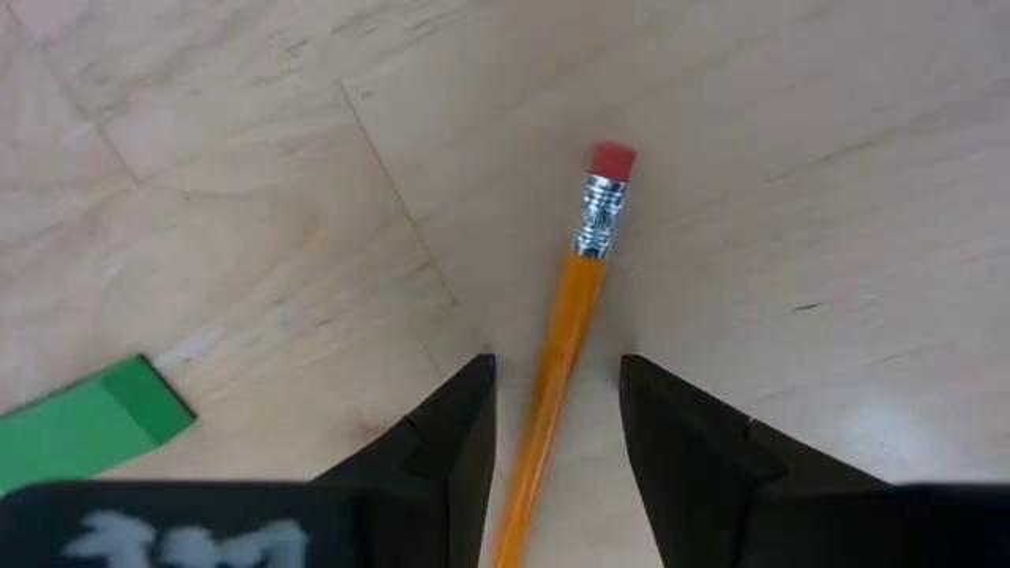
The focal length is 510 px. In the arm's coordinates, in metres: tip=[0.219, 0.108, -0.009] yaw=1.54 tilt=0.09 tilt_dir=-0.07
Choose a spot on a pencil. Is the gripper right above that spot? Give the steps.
Pencil: at (562, 355)
Going straight down, the gripper lands at: (556, 372)
Error right in the picture ≈ 0.001 m
Error up in the picture ≈ 0.004 m
Picture right, in the arm's axes = (cos(yaw), sin(yaw)) = (cos(1.54), sin(1.54)) = (0.031, 1.000)
Picture up, in the arm's axes = (-sin(yaw), cos(yaw)) = (-1.000, 0.031)
Move = error right · picture right + error up · picture up = 0.001 · (0.031, 1.000) + 0.004 · (-1.000, 0.031) = (-0.004, 0.001) m
New position = tip + move = (0.219, 0.108) + (-0.004, 0.001) = (0.215, 0.109) m
Length of the move = √((-0.004)² + 0.001²) = 0.004 m
Lined up (within 0.02 m)? 0.004 < 0.02, so yes
